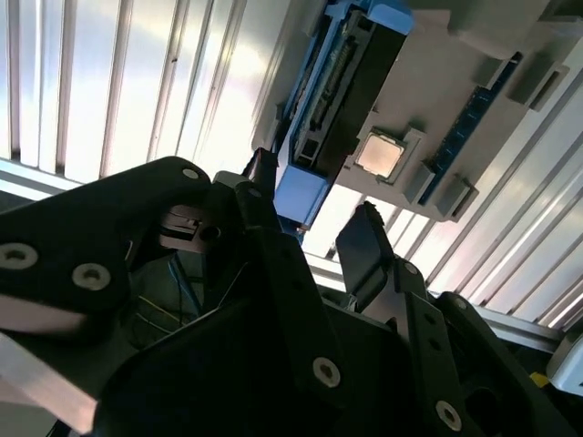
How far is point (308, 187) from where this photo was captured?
0.169 m

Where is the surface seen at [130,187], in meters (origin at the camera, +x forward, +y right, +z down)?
(0.091, -0.041, -0.007)

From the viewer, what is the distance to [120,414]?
0.175ft

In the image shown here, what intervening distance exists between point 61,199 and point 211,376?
50 mm

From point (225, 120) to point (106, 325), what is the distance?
0.891 ft

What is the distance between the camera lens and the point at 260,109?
0.309 metres

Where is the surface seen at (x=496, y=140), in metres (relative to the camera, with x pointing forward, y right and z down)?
(0.316, 0.182, -0.066)

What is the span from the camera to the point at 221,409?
0.199 ft

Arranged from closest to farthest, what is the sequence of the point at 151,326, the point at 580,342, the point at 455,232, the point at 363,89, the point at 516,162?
the point at 363,89, the point at 516,162, the point at 455,232, the point at 580,342, the point at 151,326

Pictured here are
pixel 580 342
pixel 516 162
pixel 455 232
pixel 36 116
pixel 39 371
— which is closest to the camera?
pixel 39 371

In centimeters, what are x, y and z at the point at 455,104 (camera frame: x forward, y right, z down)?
(29.9, 13.8, -9.3)

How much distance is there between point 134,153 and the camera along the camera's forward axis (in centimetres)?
33.0

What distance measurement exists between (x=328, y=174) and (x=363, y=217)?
32 millimetres

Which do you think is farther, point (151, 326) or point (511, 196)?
point (151, 326)

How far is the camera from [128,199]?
0.087m

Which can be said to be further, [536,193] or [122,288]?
[536,193]

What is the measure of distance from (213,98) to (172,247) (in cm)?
23.1

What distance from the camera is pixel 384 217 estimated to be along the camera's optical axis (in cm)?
36.5

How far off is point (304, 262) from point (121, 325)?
1.72 inches

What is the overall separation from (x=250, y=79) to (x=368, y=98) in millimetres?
170

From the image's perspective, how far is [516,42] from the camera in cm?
15.1

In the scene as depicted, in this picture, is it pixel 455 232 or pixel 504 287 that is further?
pixel 504 287

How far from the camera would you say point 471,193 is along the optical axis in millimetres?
318
